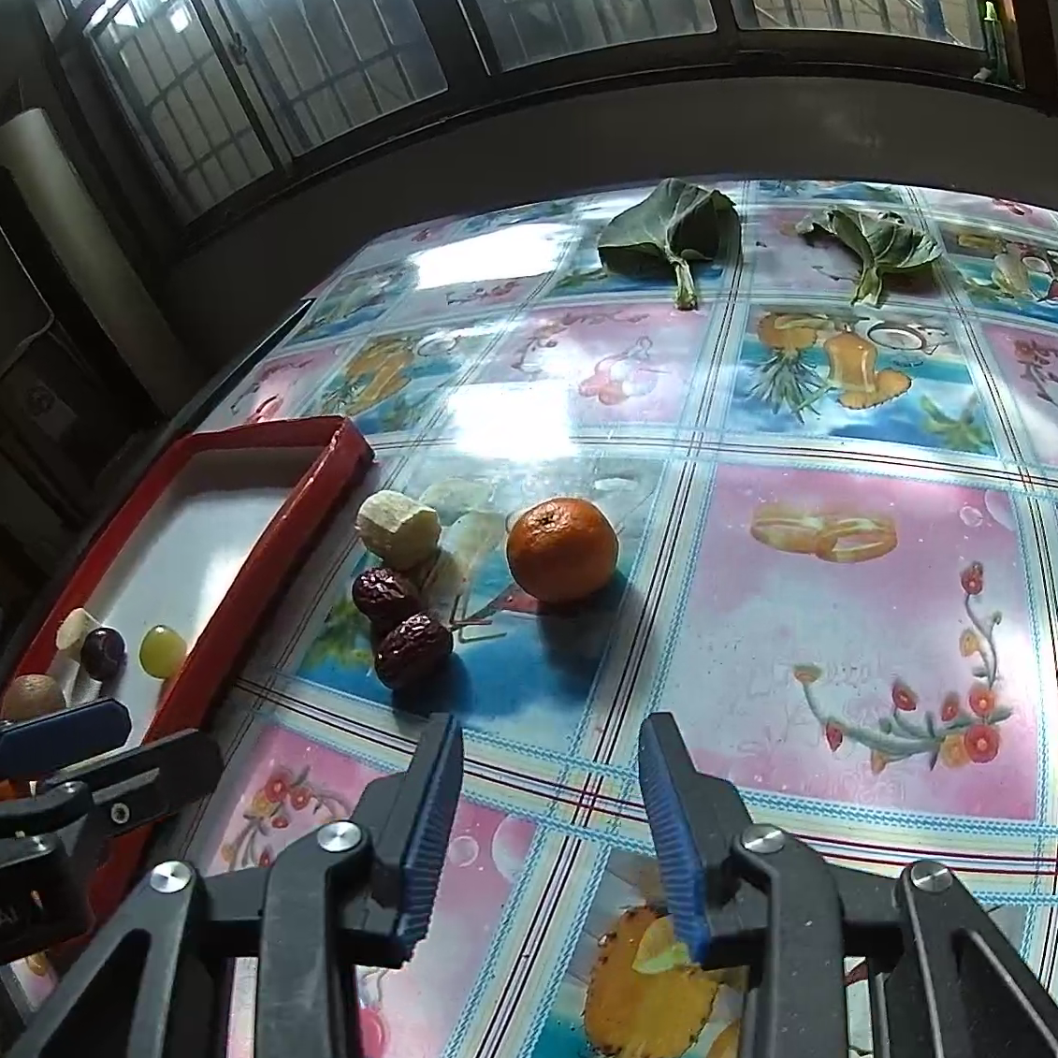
line length the orange seen at (561, 548) to the tray seen at (274, 570) (millimetres) ... 136
distance camera to the orange (millimetres) ... 180
breadth of the orange (millimetres) ... 37
